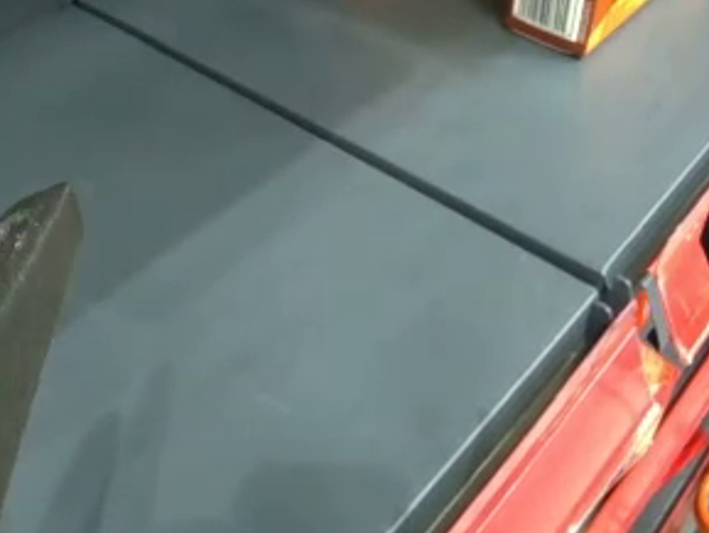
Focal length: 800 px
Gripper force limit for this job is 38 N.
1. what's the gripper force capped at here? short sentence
The gripper force is capped at 38 N.
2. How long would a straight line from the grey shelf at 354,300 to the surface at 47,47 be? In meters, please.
0.208
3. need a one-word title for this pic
Shelving
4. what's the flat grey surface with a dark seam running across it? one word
Shelf
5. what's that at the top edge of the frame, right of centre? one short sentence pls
It's the bottom corner of a box with a barcode on it.
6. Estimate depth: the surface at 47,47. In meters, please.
0.369
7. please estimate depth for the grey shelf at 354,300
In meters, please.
0.271
